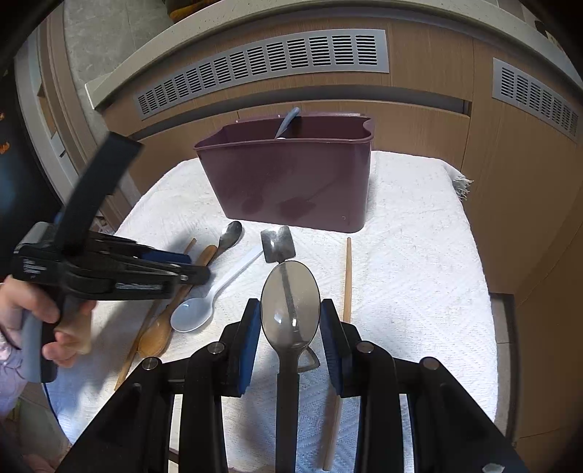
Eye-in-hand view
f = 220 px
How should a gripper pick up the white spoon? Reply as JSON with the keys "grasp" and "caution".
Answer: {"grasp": "close gently around the middle of the handle", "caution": "avoid catching the other utensils lying close by"}
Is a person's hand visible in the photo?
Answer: Yes, at the left edge.
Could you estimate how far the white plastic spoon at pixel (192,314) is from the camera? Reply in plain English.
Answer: Roughly 19.0 cm from the viewpoint.
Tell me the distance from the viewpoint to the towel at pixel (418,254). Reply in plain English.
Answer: Depth: 19.6 cm.
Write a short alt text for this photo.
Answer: A black gripper reaches over a white-covered surface with assorted spoons and a dark container, while a hand holds another device at the left.
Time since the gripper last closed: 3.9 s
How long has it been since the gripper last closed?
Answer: 3.9 s
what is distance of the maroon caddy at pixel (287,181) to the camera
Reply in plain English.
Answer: Somewhere near 20.8 cm.
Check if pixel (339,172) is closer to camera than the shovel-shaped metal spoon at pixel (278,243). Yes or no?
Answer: yes
